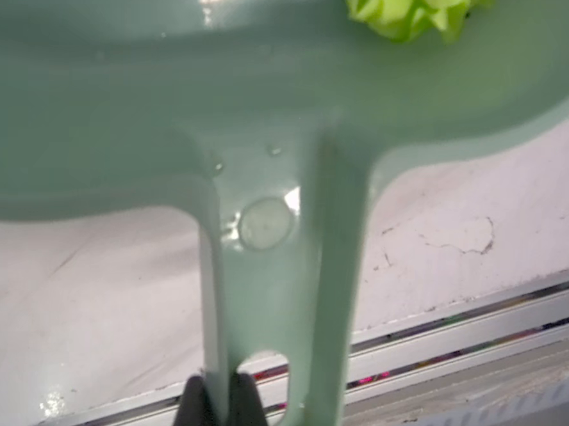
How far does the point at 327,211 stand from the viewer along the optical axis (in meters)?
0.082

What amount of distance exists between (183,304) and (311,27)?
3.51 inches

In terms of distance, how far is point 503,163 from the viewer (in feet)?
0.455

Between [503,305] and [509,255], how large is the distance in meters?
0.044

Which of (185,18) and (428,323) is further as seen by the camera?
(428,323)

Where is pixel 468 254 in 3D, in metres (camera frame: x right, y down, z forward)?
(0.062, 0.012, 0.165)

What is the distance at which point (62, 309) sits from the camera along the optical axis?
0.407ft

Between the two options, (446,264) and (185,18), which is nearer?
(185,18)

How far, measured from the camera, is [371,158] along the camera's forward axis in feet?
0.233

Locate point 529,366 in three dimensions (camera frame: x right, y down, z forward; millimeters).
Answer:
(118, 69, 245)

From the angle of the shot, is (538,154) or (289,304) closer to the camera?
(289,304)

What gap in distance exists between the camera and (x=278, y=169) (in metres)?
0.077

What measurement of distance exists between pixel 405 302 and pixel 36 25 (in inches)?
5.88

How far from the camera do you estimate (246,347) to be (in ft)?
0.295

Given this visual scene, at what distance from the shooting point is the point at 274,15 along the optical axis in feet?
0.274

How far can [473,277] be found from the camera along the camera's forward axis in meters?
0.176

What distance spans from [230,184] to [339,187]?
0.019 m

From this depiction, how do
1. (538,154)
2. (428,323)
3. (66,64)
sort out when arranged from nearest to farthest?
(66,64) → (538,154) → (428,323)

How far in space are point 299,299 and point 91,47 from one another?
0.202ft

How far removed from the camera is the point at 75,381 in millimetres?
148

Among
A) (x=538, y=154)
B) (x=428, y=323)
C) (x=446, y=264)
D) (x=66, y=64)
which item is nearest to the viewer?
(x=66, y=64)

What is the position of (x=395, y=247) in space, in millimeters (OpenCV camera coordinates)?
(34, 9, 150)

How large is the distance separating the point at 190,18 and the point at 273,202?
0.121 feet
